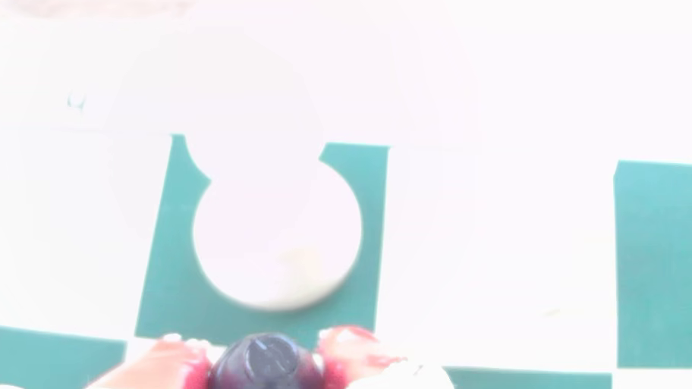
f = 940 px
The real-world distance between the surface at (628, 249) and the surface at (242, 80) is approximately 0.072 m.
The camera sees the surface at (286, 70) at a depth of 0.162 m.
In this image, the surface at (24, 22) is behind the surface at (183, 263) by roughly 0.025 m.
